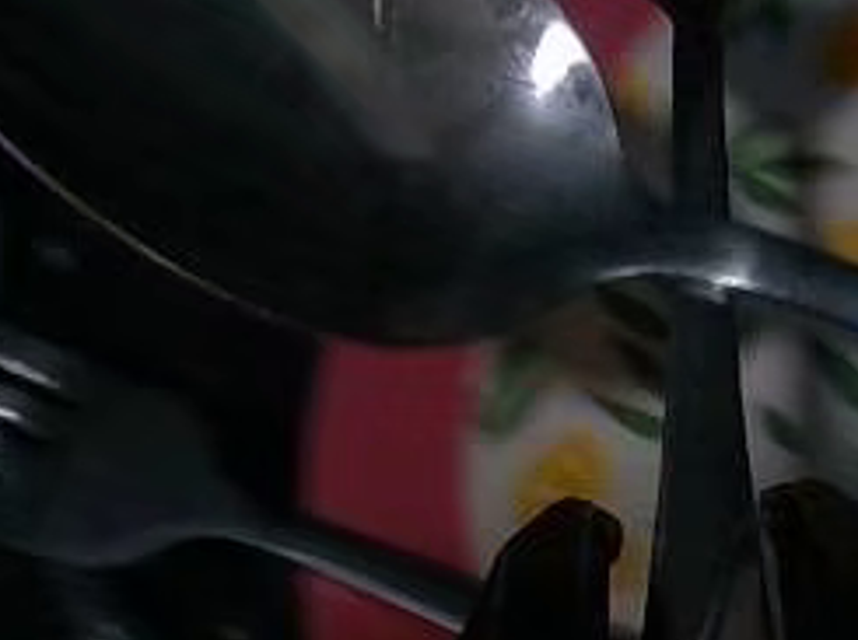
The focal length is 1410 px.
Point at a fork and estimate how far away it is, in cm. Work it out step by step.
Pixel: (57, 459)
Opposite edges: (57, 560), (132, 387)
Size in the image = sqrt((132 - 57)^2 + (560 - 387)^2) = 189 px
True size: about 2.3 cm
Depth = focal length * true size / size in the image = 1410 * 2.3 / 189 = 17.2 cm
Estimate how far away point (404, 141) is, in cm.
13.0
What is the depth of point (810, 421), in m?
0.160
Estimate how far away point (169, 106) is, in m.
0.128
